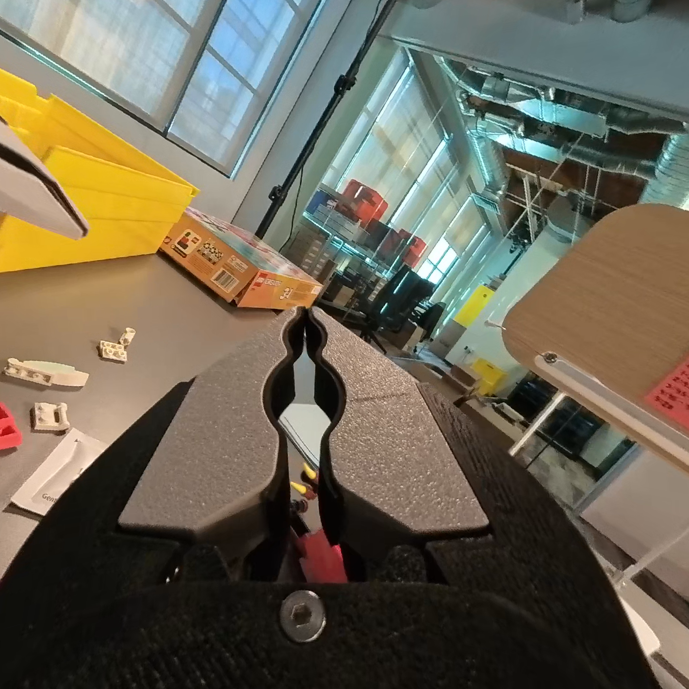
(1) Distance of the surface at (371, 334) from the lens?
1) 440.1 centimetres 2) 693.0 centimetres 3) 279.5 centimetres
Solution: 1) 440.1 centimetres
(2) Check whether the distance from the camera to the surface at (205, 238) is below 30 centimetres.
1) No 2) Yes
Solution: 1) No
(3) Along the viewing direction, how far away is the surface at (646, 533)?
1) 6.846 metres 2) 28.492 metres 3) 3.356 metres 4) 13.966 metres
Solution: 3) 3.356 metres
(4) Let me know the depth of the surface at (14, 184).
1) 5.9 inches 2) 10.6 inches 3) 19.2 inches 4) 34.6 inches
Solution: 1) 5.9 inches
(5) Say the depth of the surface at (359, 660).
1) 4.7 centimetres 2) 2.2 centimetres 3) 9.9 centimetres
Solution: 1) 4.7 centimetres
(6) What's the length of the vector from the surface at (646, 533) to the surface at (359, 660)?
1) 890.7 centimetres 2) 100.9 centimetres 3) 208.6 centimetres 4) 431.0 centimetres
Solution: 4) 431.0 centimetres
